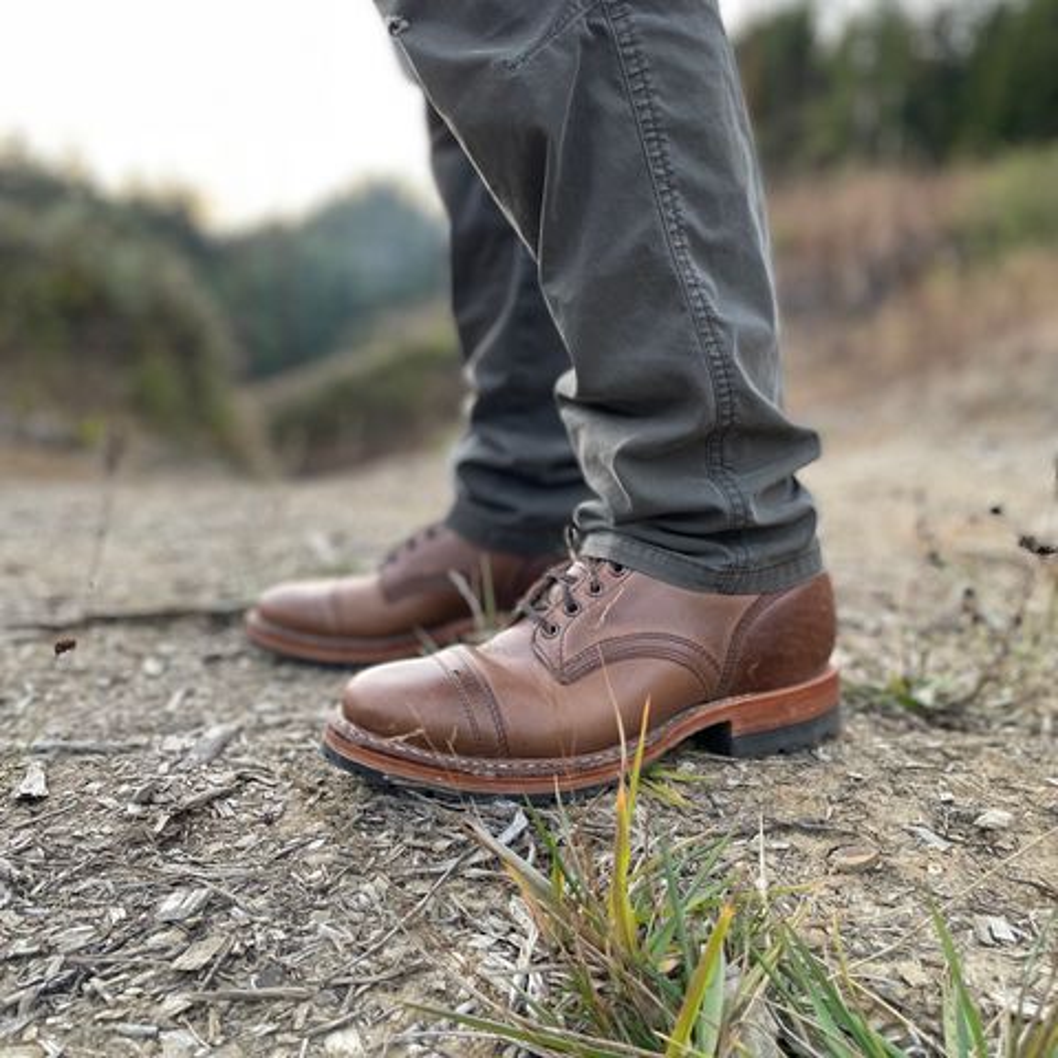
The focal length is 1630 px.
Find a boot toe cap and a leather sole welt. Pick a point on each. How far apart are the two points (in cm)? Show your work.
Boot toe cap: pixel (419, 706), depth ≈ 91.6 cm
Leather sole welt: pixel (607, 765), depth ≈ 92.5 cm
Difference in the image plane ≈ 11.1 cm
Depth difference = 92.5 - 91.6 = 0.9 cm
Total distance = √(difference in the image plane² + depth difference²) = √(11.1² + 0.9²) = 11.1 cm
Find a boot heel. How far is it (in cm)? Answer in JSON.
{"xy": [776, 719], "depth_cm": 98.4}
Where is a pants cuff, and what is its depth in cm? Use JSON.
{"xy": [704, 574], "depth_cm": 95.7}
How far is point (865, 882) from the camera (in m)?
0.867
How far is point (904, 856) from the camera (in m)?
0.889
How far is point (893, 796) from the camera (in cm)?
95.0
